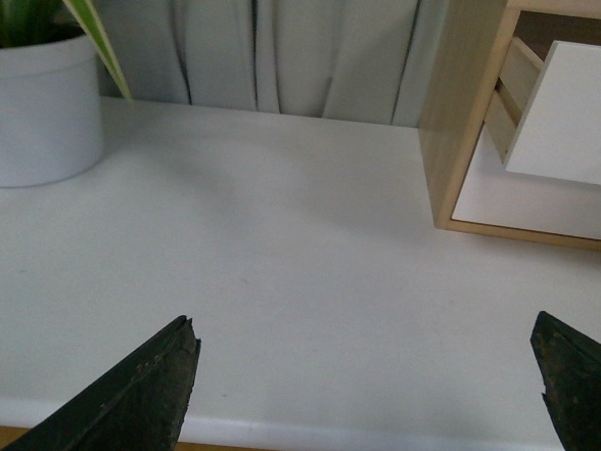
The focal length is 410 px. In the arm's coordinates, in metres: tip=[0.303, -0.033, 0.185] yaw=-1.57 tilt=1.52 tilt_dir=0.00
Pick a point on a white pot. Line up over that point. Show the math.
White pot: pixel (39, 113)
Going straight down, the gripper lands: below the picture
Gap right in the picture: about -0.270 m
Gap up in the picture: about 0.312 m
Picture right, in the arm's axes = (cos(yaw), sin(yaw)) = (cos(-1.57), sin(-1.57)) = (0.001, -1.000)
Picture up, in the arm's axes = (-sin(yaw), cos(yaw)) = (1.000, 0.001)
Move = gap right * picture right + gap up * picture up = -0.270 * (0.001, -1.000) + 0.312 * (1.000, 0.001) = (0.312, 0.270) m
Goal = tip + move = (0.303, -0.033) + (0.312, 0.270) = (0.615, 0.237) m
Length of the move = sqrt(0.312^2 + 0.270^2) = 0.413 m
Lined up before the move (within 0.02 m)? 0.413 >= 0.02, so no
